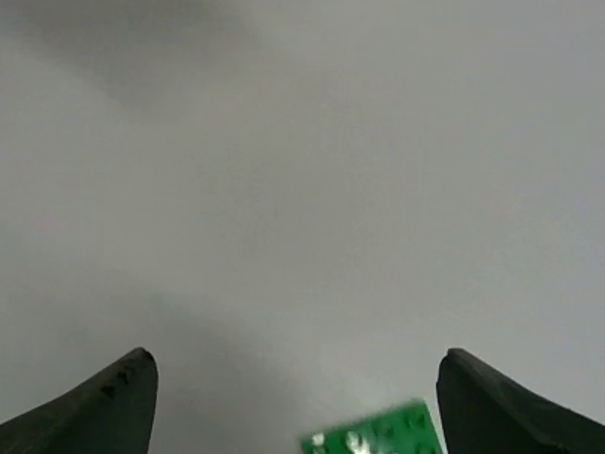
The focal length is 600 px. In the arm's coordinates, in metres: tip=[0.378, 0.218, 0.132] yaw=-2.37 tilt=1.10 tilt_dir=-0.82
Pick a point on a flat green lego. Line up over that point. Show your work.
Flat green lego: at (373, 451)
Where the gripper would land: (288, 398)
Offset right in the image ≈ 0.041 m
Offset up in the image ≈ -0.026 m
Image right, in the arm's axes = (cos(yaw), sin(yaw)) = (cos(-2.37), sin(-2.37)) = (-0.717, -0.697)
Image up, in the arm's axes = (-sin(yaw), cos(yaw)) = (0.697, -0.717)
Move = offset right × image right + offset up × image up = 0.041 × (-0.717, -0.697) + (-0.026) × (0.697, -0.717) = (-0.048, -0.010) m
Goal = tip + move = (0.378, 0.218) + (-0.048, -0.010) = (0.330, 0.208) m
Length of the move = √((-0.048)² + (-0.010)²) = 0.049 m
Lined up before moving (within 0.02 m)? 0.049 ≥ 0.02, so no
